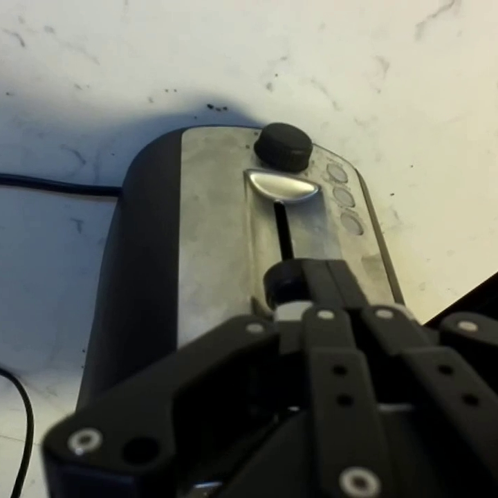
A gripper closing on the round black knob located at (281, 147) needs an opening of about 27 millimetres.
